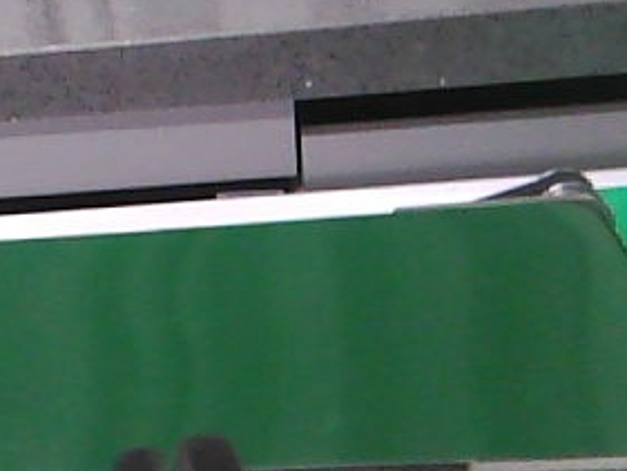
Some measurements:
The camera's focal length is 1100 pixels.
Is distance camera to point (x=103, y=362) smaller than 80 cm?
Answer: yes
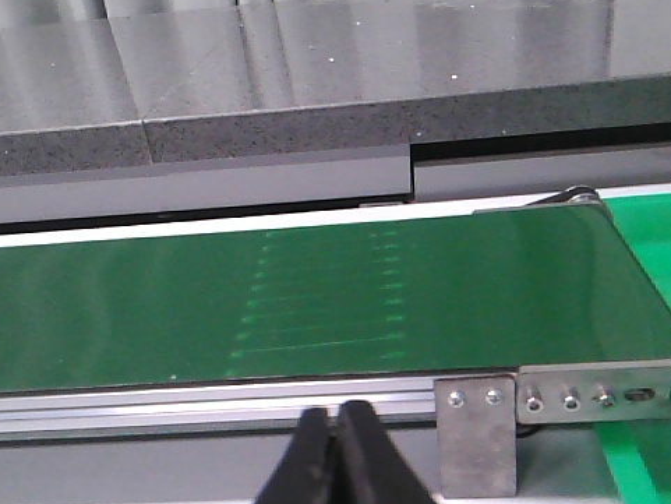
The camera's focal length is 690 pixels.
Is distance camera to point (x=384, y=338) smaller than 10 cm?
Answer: no
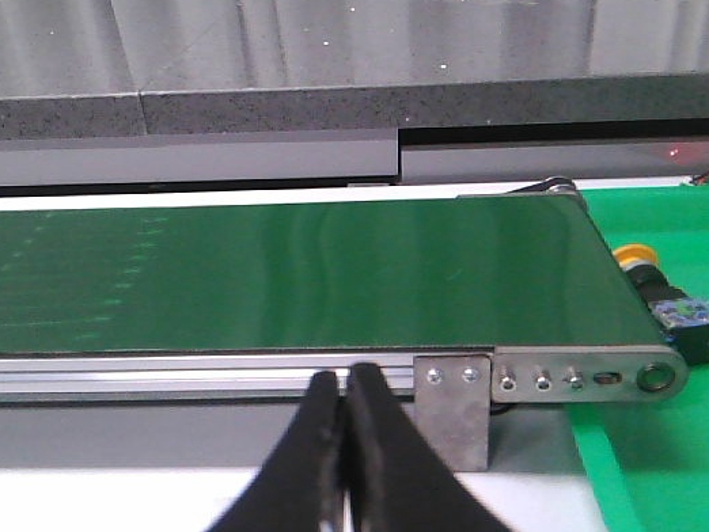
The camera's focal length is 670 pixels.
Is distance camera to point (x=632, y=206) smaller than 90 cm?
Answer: yes
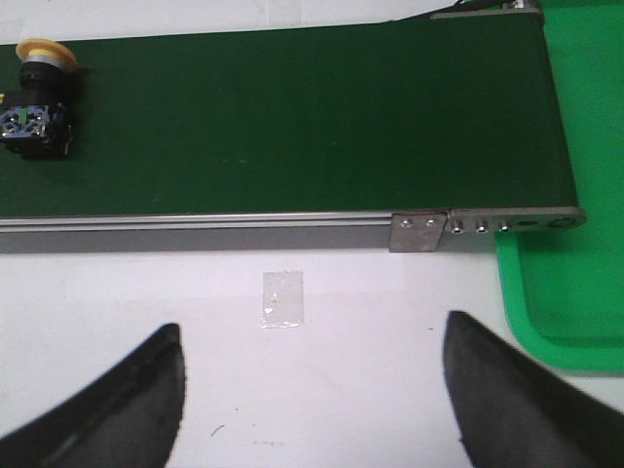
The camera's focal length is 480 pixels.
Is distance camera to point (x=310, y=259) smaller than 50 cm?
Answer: yes
